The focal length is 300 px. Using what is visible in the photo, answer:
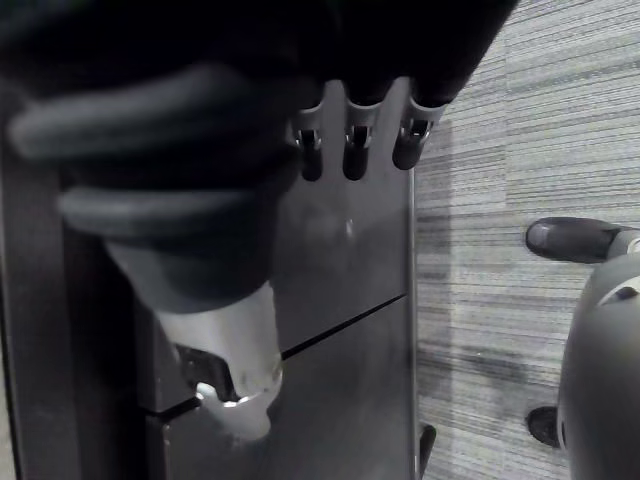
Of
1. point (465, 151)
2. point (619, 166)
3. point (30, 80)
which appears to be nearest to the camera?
point (30, 80)

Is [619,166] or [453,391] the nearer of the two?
[619,166]

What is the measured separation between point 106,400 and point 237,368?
6.7 centimetres

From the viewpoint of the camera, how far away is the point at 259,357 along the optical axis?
68mm

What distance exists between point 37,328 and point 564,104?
0.732 meters

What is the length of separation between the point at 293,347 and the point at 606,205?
0.589 metres

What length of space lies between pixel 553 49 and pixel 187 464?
77.2 cm

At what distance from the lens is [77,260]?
94 mm

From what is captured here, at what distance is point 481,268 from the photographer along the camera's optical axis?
58.5 centimetres

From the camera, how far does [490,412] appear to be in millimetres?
573

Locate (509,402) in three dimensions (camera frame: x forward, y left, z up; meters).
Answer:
(0.557, -0.367, -0.281)

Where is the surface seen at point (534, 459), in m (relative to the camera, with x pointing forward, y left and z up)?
(0.534, -0.401, -0.375)

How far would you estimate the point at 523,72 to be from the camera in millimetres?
554

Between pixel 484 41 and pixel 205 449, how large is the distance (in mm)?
168

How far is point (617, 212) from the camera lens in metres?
0.481

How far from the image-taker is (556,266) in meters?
0.524

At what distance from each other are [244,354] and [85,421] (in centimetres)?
7.1

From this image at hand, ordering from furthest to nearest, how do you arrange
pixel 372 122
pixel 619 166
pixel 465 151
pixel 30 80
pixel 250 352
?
pixel 465 151, pixel 619 166, pixel 372 122, pixel 250 352, pixel 30 80

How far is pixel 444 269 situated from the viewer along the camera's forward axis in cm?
62.2

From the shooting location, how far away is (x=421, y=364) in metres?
0.645

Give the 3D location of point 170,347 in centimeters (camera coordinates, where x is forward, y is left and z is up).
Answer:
(11.6, 5.4, -3.7)

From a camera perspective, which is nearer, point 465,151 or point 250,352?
point 250,352
